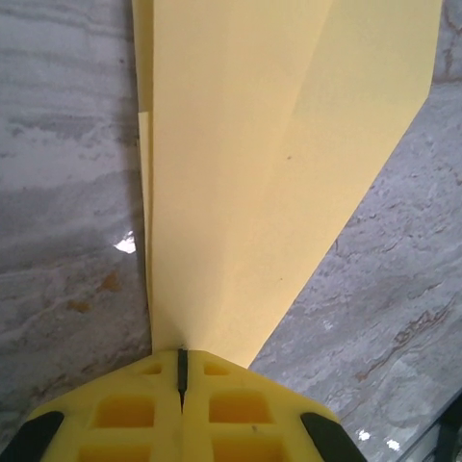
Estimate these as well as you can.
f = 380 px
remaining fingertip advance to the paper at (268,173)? about 2.0 cm
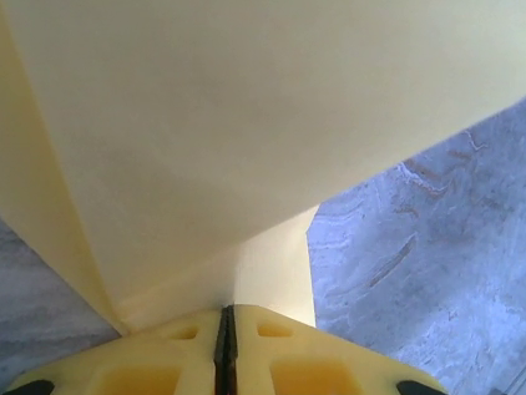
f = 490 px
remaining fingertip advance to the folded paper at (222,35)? about 0.6 cm
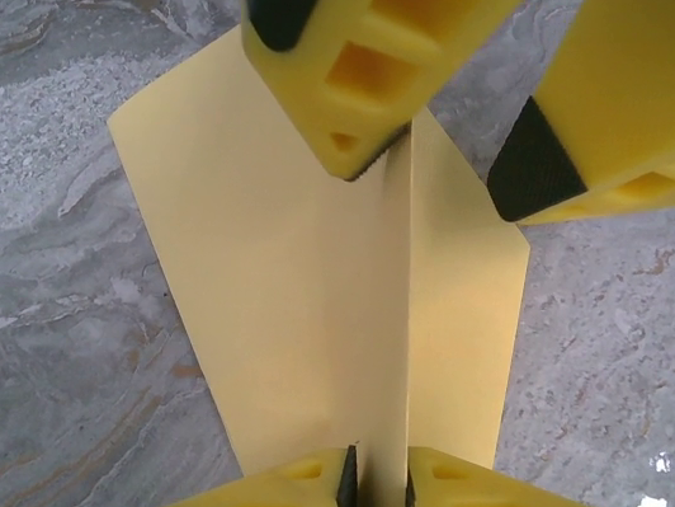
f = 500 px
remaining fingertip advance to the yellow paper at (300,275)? about 5.5 cm
